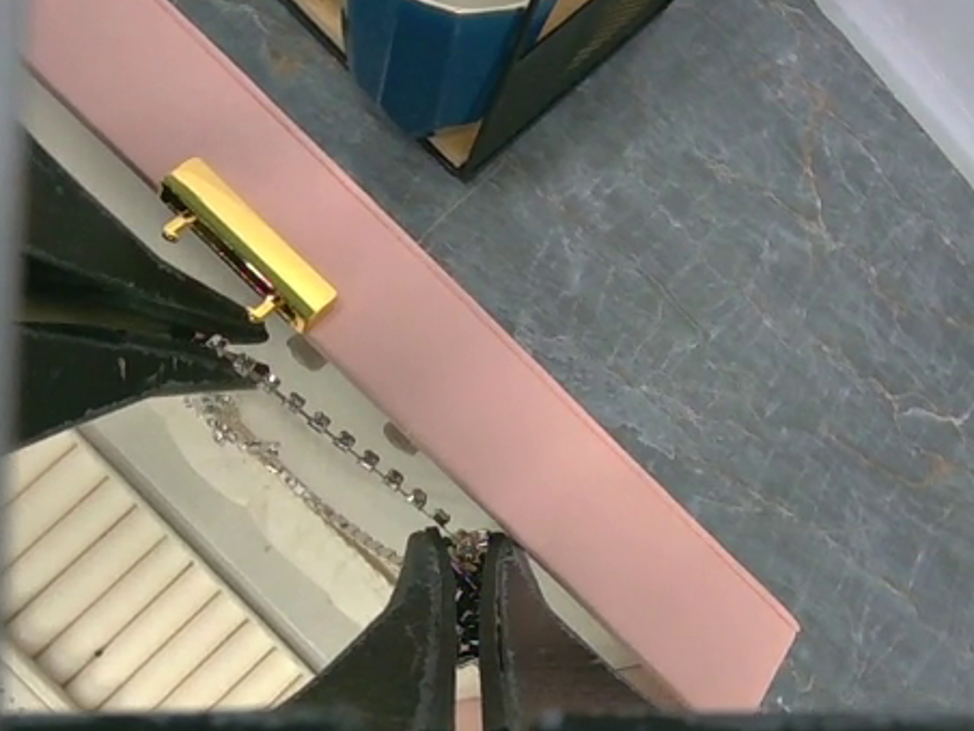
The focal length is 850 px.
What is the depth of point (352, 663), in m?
0.090
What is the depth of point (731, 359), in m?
0.423
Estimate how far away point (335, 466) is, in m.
0.169
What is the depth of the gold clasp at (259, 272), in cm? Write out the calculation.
Real size ≈ 3.1 cm
Endpoints: (165, 179), (311, 323)
Apparent size = √((311 - 165)² + (323 - 179)²) = 205 px
Distance = focal length × real size / apparent size = 850 × 3.1 / 205 = 12.9 cm
